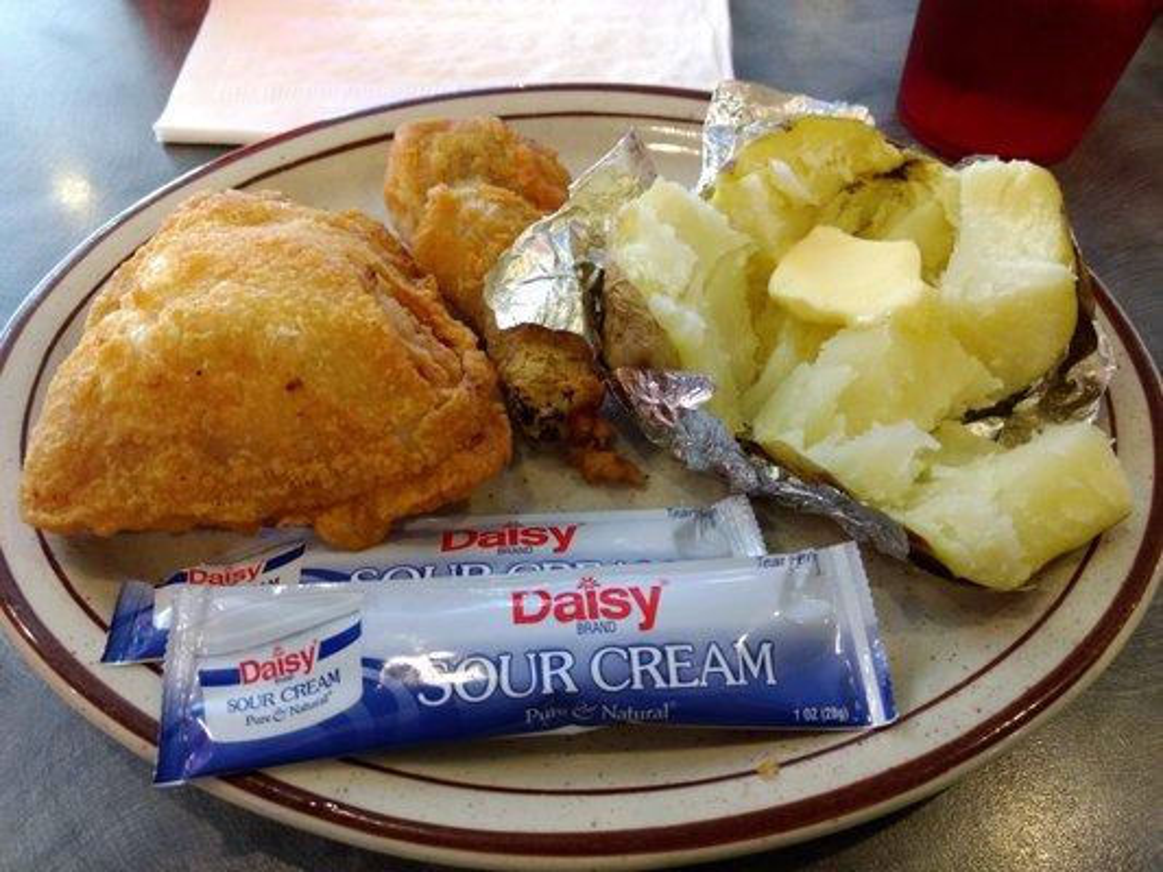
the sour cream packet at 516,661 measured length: 0.14 m.
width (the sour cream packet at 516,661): 0.03 m.
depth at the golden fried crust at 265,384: 0.32 m.
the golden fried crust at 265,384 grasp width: 0.10 m.
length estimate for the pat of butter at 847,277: 0.03 m.
